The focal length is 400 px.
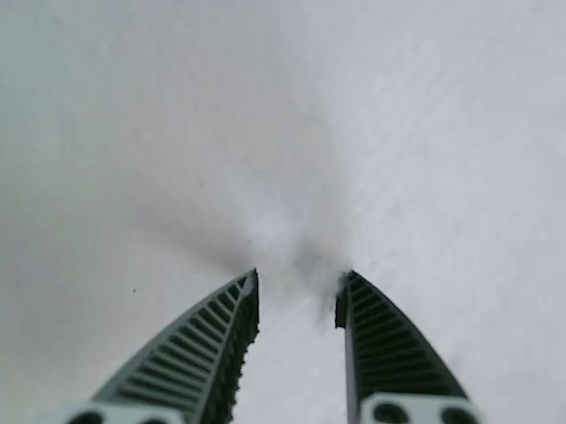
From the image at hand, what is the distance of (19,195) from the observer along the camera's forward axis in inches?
4.84

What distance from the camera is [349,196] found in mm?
129

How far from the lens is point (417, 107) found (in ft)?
0.402

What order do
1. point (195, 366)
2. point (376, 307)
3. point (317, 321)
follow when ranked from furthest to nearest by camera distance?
point (317, 321), point (376, 307), point (195, 366)

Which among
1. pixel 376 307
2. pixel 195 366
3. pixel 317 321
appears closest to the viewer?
pixel 195 366

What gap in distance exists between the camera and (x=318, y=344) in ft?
0.476

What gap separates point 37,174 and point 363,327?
0.106m

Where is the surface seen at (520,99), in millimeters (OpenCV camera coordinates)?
(73, -35, 124)

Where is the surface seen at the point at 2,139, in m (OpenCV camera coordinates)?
(-0.083, -0.022, 0.118)

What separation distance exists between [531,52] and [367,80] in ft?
0.166

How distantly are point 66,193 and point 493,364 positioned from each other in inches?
6.39

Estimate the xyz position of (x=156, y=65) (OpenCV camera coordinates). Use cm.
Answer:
(-3.6, -4.2, 11.5)

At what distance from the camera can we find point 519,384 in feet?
0.511

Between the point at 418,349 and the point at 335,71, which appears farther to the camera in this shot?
the point at 335,71

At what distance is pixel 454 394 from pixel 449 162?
0.073 metres

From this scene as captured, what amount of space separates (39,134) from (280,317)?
96mm

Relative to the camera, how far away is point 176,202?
0.127 meters

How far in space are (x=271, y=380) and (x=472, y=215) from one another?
9.3 centimetres

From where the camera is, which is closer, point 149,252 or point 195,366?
point 195,366

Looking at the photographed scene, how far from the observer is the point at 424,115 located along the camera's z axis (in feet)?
0.405

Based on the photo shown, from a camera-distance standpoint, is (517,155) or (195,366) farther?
(517,155)

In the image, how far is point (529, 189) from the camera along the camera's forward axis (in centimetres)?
13.3

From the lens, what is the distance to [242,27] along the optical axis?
11.3 cm
